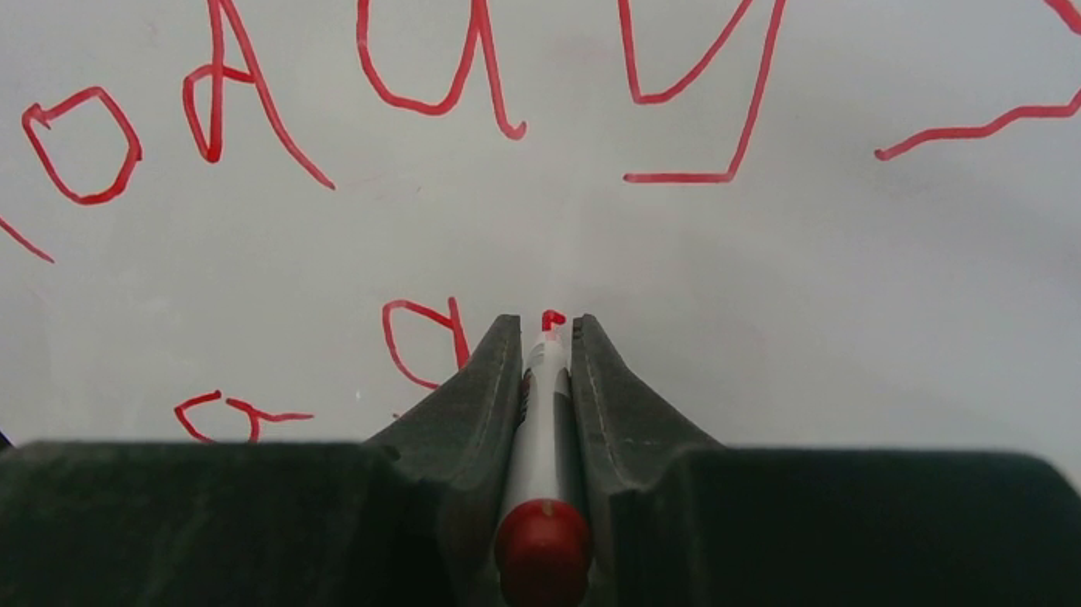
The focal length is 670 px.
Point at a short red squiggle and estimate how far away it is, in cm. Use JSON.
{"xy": [36, 115], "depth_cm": 17.9}
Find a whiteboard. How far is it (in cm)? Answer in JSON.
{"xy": [943, 296], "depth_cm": 17.4}
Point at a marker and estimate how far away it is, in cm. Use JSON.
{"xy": [542, 536], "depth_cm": 7.0}
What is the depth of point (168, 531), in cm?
3.2
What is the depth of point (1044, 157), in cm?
15.2
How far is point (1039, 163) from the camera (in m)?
0.15
